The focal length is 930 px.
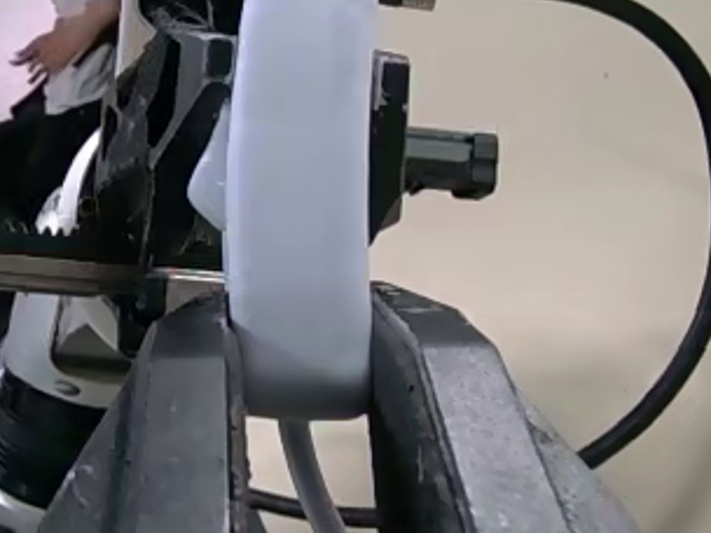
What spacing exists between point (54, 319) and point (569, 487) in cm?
23.8

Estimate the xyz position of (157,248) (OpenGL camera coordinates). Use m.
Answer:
(-0.034, 0.003, -0.158)

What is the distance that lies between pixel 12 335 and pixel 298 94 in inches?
9.36

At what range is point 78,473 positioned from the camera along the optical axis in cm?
6.9

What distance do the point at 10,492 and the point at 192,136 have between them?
0.207m

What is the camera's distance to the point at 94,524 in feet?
0.211

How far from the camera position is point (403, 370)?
3.11 inches

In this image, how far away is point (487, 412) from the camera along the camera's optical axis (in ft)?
0.240

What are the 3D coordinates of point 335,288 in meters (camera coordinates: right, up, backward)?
(-0.002, -0.002, -0.088)

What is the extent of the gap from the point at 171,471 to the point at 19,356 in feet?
0.801

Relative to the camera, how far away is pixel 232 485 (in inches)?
2.56

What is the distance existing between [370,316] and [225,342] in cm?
1.6

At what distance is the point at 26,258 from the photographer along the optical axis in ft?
0.572

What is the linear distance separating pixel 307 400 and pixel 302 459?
22mm

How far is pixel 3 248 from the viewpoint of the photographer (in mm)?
173

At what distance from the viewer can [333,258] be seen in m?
0.089

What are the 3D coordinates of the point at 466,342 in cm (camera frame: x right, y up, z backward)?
(0.9, -0.6, -8.2)

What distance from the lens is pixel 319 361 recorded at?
0.287 feet
